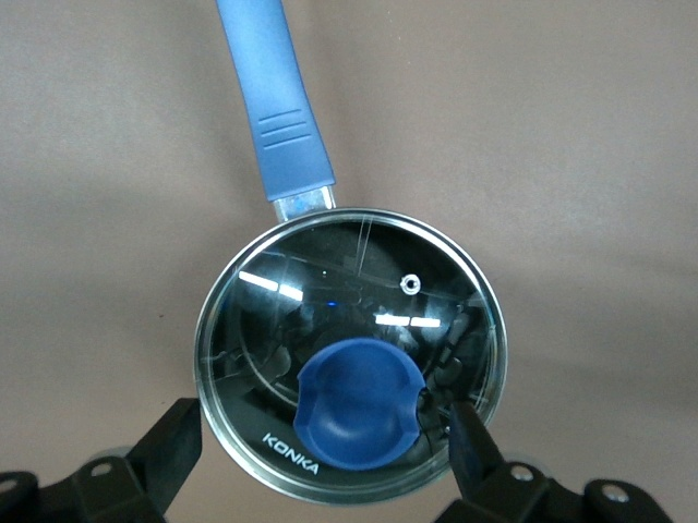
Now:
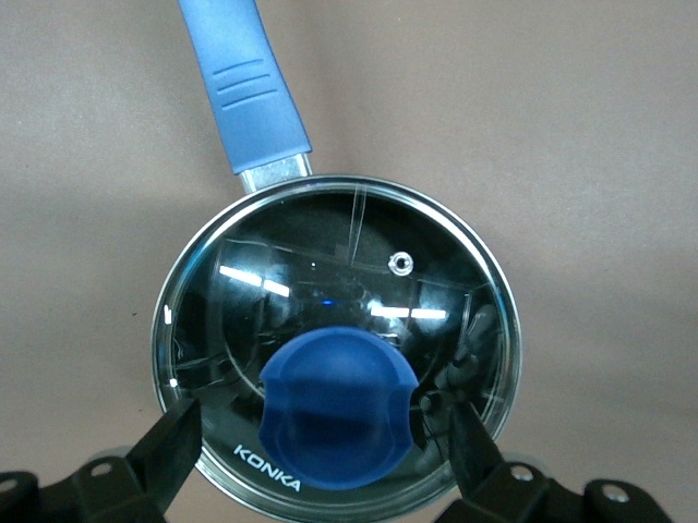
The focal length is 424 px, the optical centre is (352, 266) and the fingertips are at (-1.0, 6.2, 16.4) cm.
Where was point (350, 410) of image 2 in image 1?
[368, 406]
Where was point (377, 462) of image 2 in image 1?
[387, 450]
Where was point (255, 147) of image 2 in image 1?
[288, 180]
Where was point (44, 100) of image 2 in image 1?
[87, 121]
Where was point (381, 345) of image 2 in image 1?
[396, 353]
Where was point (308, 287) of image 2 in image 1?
[329, 299]
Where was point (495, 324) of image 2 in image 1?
[486, 337]
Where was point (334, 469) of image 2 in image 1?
[352, 455]
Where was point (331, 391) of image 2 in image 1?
[353, 391]
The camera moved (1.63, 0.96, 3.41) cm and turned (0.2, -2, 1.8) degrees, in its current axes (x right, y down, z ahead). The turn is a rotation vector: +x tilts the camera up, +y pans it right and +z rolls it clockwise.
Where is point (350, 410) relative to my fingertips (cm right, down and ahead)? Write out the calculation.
In image 1: (368, 406)
Lens distortion: small
Corrected for the turn = (368, 406) rotated by (-0.2, 2, -1.8) degrees = (387, 407)
Parallax in x = 387 - 350 = 37 px
Pixels from centre = 387 - 352 = 35 px
Depth = (focal length · move right - pixels from centre · move ahead) / parallax = (424 · 1.63 - 35 · 3.41) / 37 = (691.12 - 119.35) / 37 = 571.77 / 37 = 15.5 cm
Right of the camera = (x - centre x) · depth / focal length = (350 - 352) · 15.5 / 424 = -0.1 cm
Down from the camera = (y - centre y) · depth / focal length = (410 - 266) · 15.5 / 424 = 5.3 cm
From the fingertips = (right, down, depth) - fingertips = (-0.1, 5.3, 15.5) - (-1.0, 6.2, 16.4) = (0.9, -0.9, -0.9) cm
If I closed now, would that point be between the fingertips? yes
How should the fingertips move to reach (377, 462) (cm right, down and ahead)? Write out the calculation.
In image 1: (387, 450)
Lens distortion: small
Corrected for the turn = (387, 450) rotated by (-0.2, 2, -1.8) degrees = (408, 451)
Parallax in x = 408 - 377 = 31 px
Pixels from centre = 408 - 352 = 56 px
Depth = (focal length · move right - pixels from centre · move ahead) / parallax = (424 · 1.63 - 56 · 3.41) / 31 = (691.12 - 190.96) / 31 = 500.16 / 31 = 16.1 cm
Right of the camera = (x - centre x) · depth / focal length = (377 - 352) · 16.1 / 424 = 0.9 cm
Down from the camera = (y - centre y) · depth / focal length = (462 - 266) · 16.1 / 424 = 7.4 cm
From the fingertips = (right, down, depth) - fingertips = (0.9, 7.4, 16.1) - (-1.0, 6.2, 16.4) = (1.9, 1.2, -0.3) cm
If I closed now, would that point be between the fingertips? maybe
